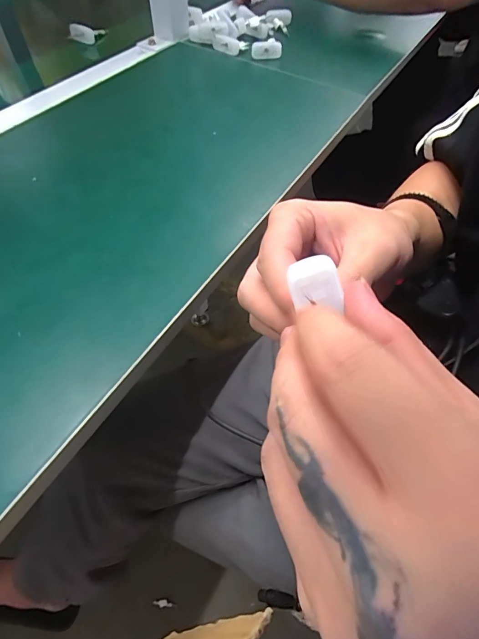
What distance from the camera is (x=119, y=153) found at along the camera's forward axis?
37.5 centimetres

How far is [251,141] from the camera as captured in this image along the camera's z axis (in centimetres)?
41.5

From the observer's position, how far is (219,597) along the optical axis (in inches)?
29.84

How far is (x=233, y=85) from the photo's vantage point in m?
0.475

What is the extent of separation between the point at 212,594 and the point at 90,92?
0.923 m

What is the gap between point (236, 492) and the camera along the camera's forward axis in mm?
402

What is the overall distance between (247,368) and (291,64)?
42.4 cm

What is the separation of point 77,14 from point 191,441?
38.97 inches

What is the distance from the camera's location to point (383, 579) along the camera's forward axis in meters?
0.070

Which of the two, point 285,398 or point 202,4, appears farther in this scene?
point 202,4

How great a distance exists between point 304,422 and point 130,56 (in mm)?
594

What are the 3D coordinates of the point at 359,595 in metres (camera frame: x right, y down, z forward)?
(0.023, 0.054, 0.071)

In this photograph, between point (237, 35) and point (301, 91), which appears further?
point (237, 35)

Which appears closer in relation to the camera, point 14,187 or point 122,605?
point 14,187

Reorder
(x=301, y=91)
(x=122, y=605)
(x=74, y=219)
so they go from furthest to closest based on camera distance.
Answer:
(x=122, y=605), (x=301, y=91), (x=74, y=219)

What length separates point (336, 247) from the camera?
0.642 feet

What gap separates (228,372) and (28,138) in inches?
12.79

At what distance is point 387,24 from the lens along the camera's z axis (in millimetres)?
564

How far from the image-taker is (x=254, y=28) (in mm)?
539

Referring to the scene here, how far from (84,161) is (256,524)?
410 mm

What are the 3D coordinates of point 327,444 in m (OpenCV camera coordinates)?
(0.021, 0.030, 0.088)

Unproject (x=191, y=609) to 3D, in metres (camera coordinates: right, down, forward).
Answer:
(-0.099, 0.591, 0.736)

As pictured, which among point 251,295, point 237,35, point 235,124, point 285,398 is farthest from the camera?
point 237,35
